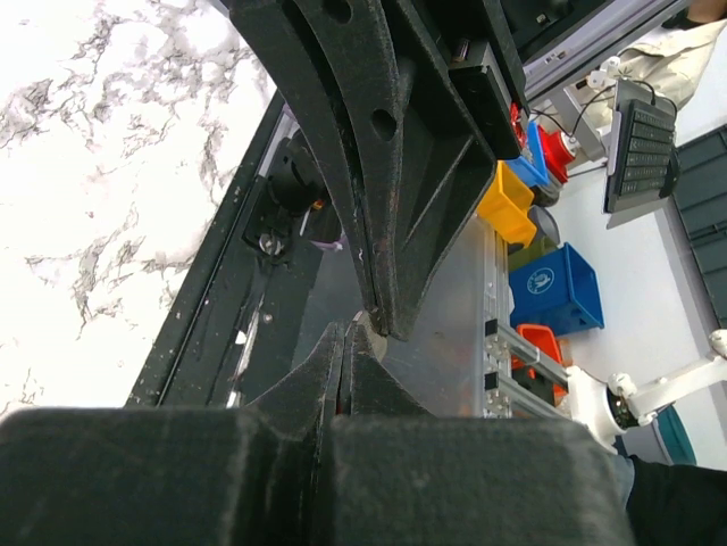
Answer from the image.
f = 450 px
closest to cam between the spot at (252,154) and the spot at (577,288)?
The nearer one is the spot at (252,154).
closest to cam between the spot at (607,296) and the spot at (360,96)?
The nearer one is the spot at (360,96).
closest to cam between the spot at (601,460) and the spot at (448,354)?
The nearer one is the spot at (601,460).
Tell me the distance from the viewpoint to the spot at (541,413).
Its depth is about 82.4 cm.
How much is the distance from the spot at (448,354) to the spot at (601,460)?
73.8 cm or so.
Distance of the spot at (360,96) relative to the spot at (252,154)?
approx 52.3 cm
